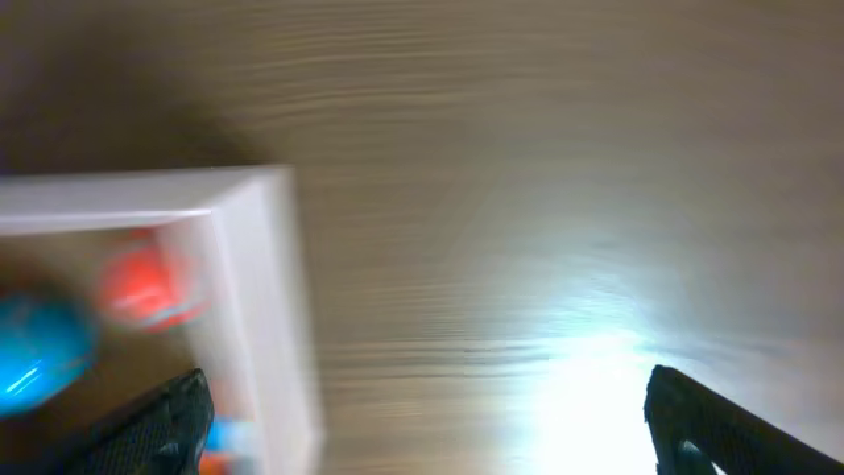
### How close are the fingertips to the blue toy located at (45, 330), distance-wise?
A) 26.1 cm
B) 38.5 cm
A

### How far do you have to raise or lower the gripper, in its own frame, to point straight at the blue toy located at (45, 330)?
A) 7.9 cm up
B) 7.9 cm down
B

